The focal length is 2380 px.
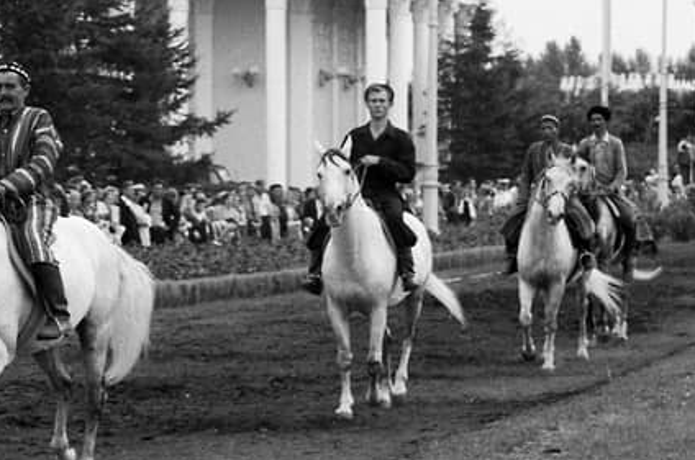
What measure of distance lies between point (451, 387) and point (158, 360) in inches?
164

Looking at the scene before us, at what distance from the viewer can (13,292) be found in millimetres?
14126

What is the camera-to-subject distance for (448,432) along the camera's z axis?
17591 mm

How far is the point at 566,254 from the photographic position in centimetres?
2354

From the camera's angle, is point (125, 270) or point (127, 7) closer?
point (125, 270)

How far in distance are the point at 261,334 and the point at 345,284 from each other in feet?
30.5

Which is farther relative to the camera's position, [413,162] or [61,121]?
[61,121]

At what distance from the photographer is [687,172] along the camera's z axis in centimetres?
6902

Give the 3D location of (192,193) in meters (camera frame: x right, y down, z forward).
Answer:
(-3.45, -0.80, 53.09)

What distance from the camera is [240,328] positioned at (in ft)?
95.9

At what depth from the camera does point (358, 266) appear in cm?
1885

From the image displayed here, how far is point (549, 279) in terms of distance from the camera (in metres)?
23.5

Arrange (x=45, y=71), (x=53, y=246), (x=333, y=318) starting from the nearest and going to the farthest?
1. (x=53, y=246)
2. (x=333, y=318)
3. (x=45, y=71)

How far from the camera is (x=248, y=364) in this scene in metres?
24.1

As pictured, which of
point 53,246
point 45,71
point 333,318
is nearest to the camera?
point 53,246

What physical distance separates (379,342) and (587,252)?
18.5ft

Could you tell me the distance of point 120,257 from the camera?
1583cm

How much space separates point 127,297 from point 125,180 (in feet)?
114

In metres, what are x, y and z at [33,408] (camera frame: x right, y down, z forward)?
(-2.57, 1.47, 19.50)

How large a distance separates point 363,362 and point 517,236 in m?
2.13

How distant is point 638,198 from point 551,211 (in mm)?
37402

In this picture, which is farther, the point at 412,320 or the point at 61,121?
the point at 61,121

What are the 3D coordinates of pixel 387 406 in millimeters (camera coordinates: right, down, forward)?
(325, 1436, 19404)
